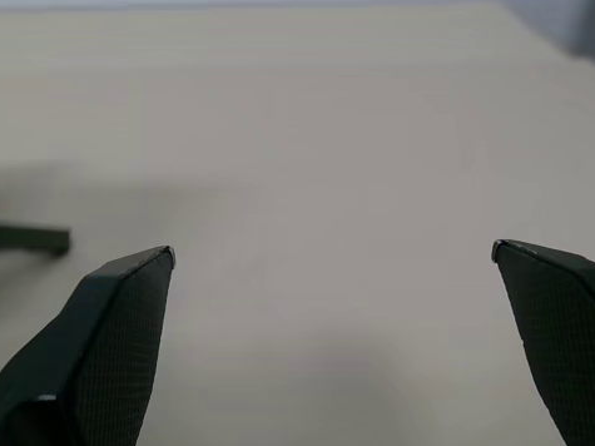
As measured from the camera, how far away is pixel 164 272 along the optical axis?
0.097 metres

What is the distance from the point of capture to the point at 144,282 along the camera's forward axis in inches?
3.30

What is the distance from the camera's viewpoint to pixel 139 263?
0.085 metres

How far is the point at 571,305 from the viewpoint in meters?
0.077

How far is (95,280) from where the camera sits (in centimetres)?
7.5

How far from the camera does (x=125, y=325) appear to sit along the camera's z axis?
0.243 ft

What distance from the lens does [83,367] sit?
0.201 ft

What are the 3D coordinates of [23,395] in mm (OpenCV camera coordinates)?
(-32, 20, 57)

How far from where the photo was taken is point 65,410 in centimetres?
5.8

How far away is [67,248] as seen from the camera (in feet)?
0.705
